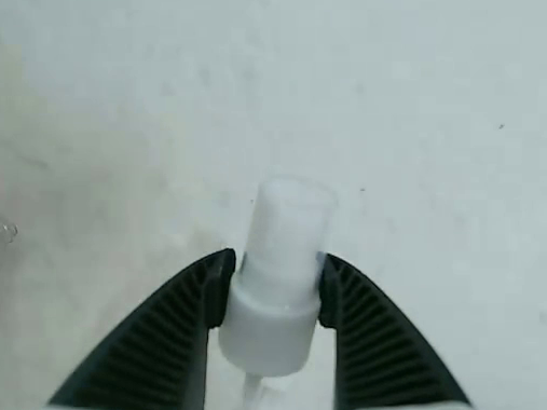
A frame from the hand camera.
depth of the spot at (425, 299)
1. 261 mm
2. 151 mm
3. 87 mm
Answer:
1.
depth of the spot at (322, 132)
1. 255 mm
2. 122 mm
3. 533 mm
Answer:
1.
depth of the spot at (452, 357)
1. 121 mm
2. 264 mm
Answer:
2.
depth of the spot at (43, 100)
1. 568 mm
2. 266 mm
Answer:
2.
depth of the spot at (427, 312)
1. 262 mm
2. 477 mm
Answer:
1.
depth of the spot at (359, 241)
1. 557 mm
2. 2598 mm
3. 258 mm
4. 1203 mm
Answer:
3.
